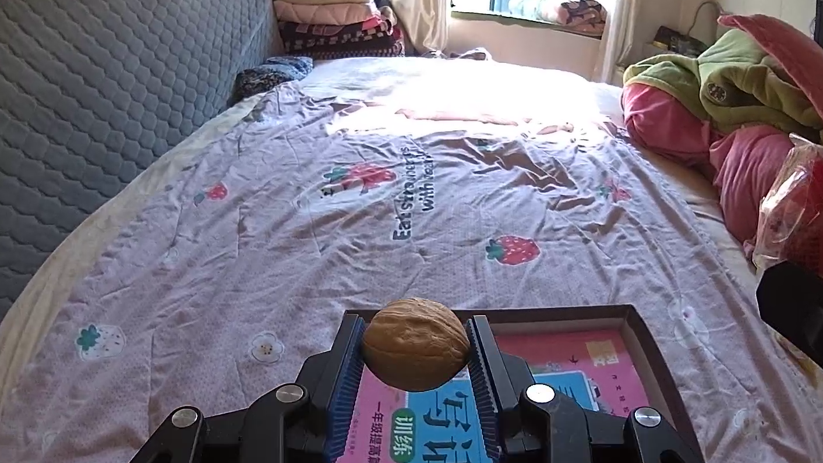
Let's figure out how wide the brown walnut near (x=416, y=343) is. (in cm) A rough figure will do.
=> 3
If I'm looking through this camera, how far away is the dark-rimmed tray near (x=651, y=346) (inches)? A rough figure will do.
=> 12
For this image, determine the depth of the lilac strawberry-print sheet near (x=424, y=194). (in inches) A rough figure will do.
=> 22
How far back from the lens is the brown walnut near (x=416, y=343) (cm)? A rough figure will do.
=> 10
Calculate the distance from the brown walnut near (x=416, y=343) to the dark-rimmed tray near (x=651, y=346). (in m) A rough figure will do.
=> 0.31
